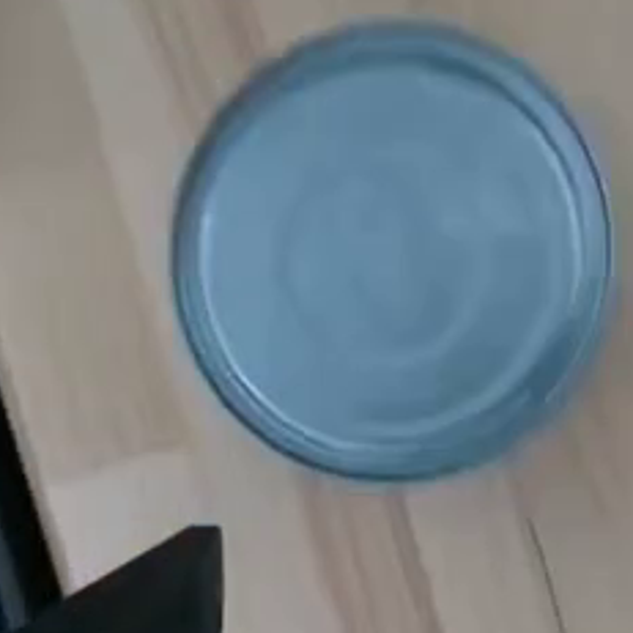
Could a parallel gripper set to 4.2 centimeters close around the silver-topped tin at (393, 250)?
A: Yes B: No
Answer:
B
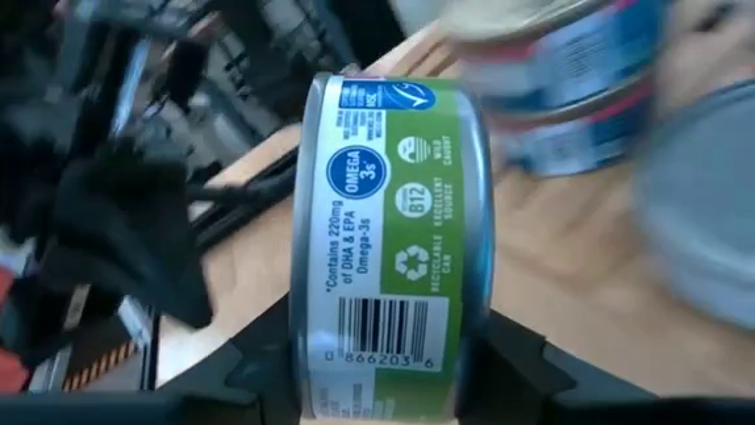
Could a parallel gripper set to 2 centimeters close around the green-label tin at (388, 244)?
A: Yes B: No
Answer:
B
